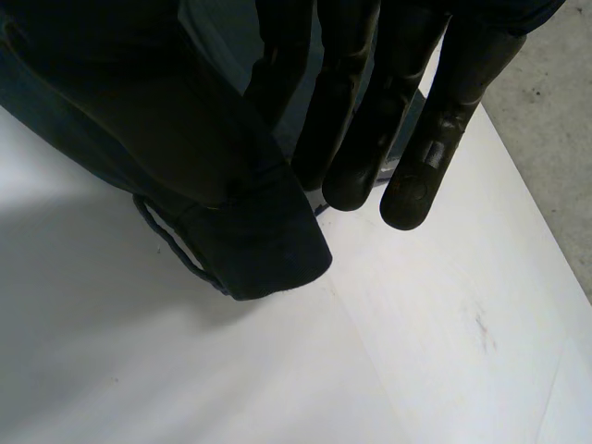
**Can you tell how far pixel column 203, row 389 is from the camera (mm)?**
169 millimetres

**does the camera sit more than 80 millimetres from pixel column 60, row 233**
Yes

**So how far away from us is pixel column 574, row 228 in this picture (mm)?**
598 millimetres

